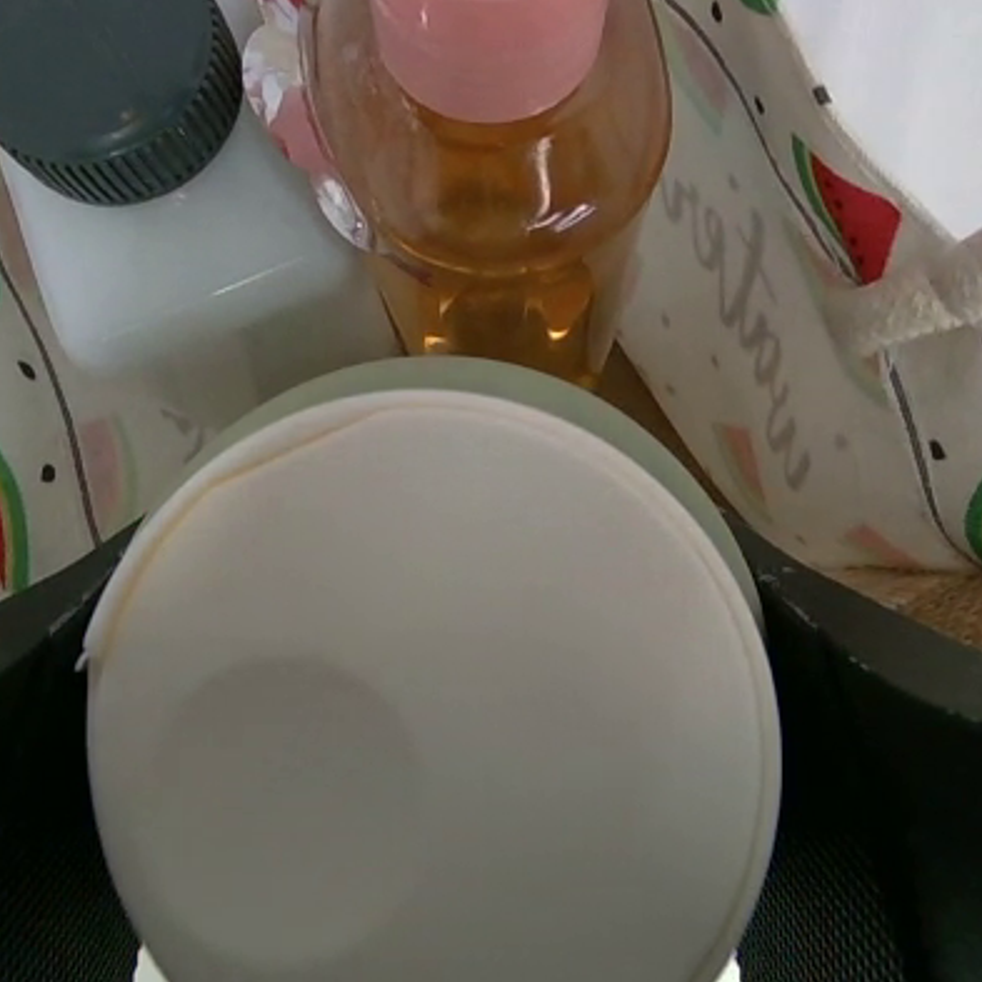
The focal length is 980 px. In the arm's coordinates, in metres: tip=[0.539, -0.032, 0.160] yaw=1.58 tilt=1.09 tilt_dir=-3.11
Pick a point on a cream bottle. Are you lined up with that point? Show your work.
Cream bottle: at (431, 690)
Spot straight below the gripper: (438, 511)
Gap right in the picture ≈ 0.003 m
Gap up in the picture ≈ -0.021 m
Picture right, in the arm's axes = (cos(yaw), sin(yaw)) = (cos(1.58), sin(1.58)) = (-0.009, 1.000)
Picture up, in the arm's axes = (-sin(yaw), cos(yaw)) = (-1.000, -0.009)
Move = gap right × picture right + gap up × picture up = 0.003 × (-0.009, 1.000) + (-0.021) × (-1.000, -0.009) = (0.021, 0.003) m
New position = tip + move = (0.539, -0.032) + (0.021, 0.003) = (0.560, -0.029) m
Length of the move = √(0.021² + 0.003²) = 0.021 m
Lined up (within 0.02 m)? 0.021 ≥ 0.02, so no
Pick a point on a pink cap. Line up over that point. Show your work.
Pink cap: at (493, 88)
Spot straight below the gripper: (438, 511)
Gap right in the picture ≈ 0.008 m
Gap up in the picture ≈ 0.042 m
Picture right, in the arm's axes = (cos(yaw), sin(yaw)) = (cos(1.58), sin(1.58)) = (-0.009, 1.000)
Picture up, in the arm's axes = (-sin(yaw), cos(yaw)) = (-1.000, -0.009)
Move = gap right × picture right + gap up × picture up = 0.008 × (-0.009, 1.000) + 0.042 × (-1.000, -0.009) = (-0.042, 0.008) m
New position = tip + move = (0.539, -0.032) + (-0.042, 0.008) = (0.497, -0.024) m
Length of the move = √((-0.042)² + 0.008²) = 0.043 m
Lined up to begin with (within 0.02 m)? 0.043 ≥ 0.02, so no
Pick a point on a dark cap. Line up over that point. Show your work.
Dark cap: at (131, 163)
Spot straight below the gripper: (438, 511)
Gap right in the picture ≈ -0.039 m
Gap up in the picture ≈ 0.042 m
Picture right, in the arm's axes = (cos(yaw), sin(yaw)) = (cos(1.58), sin(1.58)) = (-0.009, 1.000)
Picture up, in the arm's axes = (-sin(yaw), cos(yaw)) = (-1.000, -0.009)
Move = gap right × picture right + gap up × picture up = -0.039 × (-0.009, 1.000) + 0.042 × (-1.000, -0.009) = (-0.042, -0.039) m
New position = tip + move = (0.539, -0.032) + (-0.042, -0.039) = (0.497, -0.071) m
Length of the move = √((-0.042)² + (-0.039)²) = 0.057 m
Lined up to begin with (within 0.02 m)? 0.057 ≥ 0.02, so no
